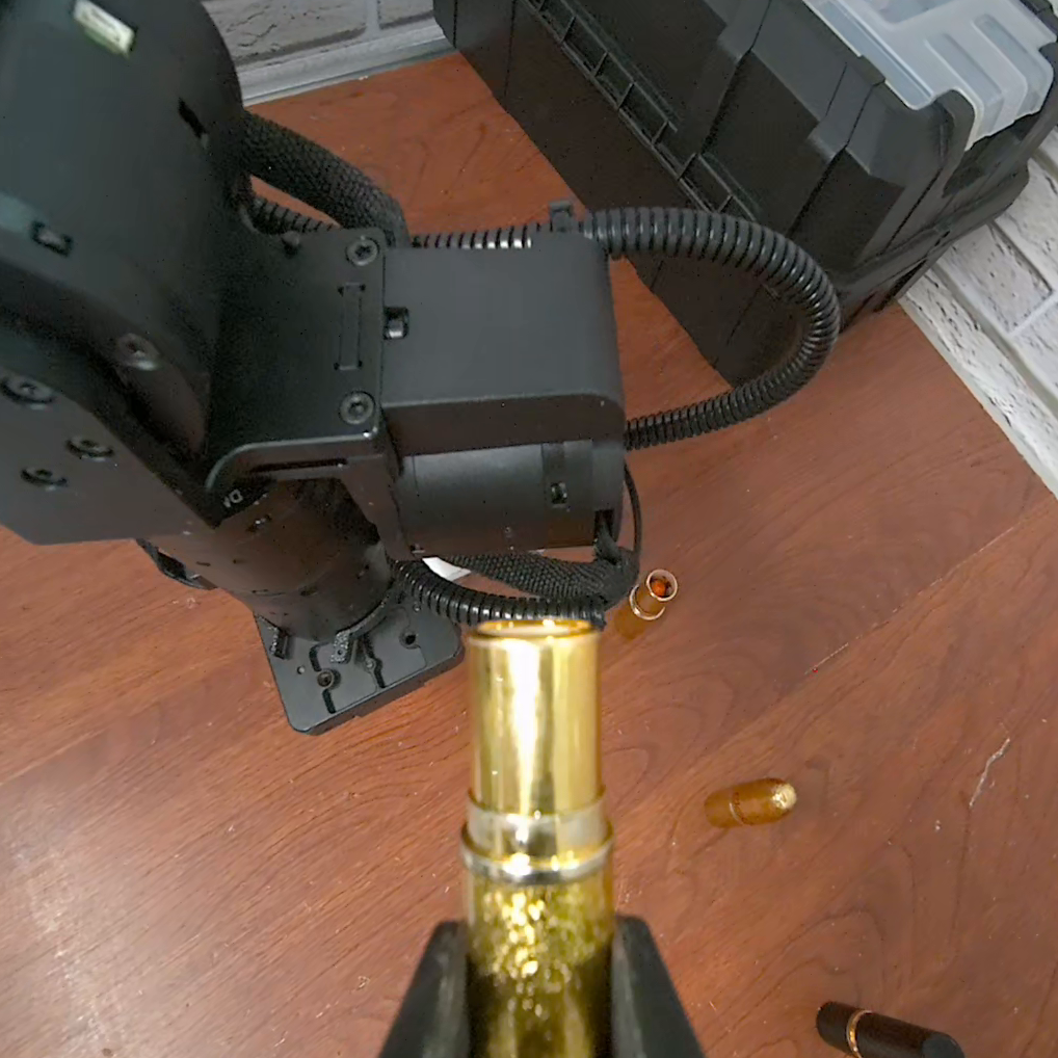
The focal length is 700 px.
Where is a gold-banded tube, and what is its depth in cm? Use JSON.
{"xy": [539, 836], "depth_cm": 8.1}
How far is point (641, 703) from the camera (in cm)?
39.3
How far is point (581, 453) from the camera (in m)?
0.151
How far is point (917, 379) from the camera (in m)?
0.515
